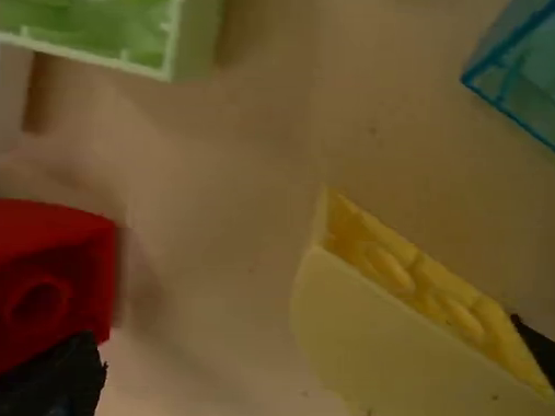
Input: dist pixel (484, 112) to the red block at (33, 292)?
Output: 99 mm
Input: depth from camera for the red block at (33, 292)
Output: 92 mm
Input: distance camera the pale yellow sloped block at (411, 350)
Output: 67 mm
Input: Pixel (122, 9) — depth?
Output: 67 mm
Input: What's the depth of pixel (484, 112) in this frame?
Output: 81 mm
